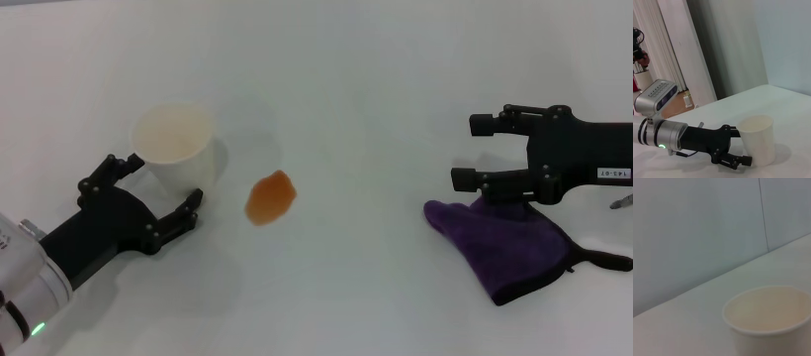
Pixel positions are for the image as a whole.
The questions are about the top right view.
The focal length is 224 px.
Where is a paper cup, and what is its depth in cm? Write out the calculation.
Location: (757, 143)
Edges: (754, 115), (758, 166)
Apparent size = √((758 − 754)² + (166 − 115)²) = 51 px
Real size ≈ 9.7 cm
Depth = focal length × real size / apparent size = 224 × 9.7 / 51 = 42.6 cm
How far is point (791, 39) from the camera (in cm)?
68.6
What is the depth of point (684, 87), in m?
3.399
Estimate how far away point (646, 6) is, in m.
2.533
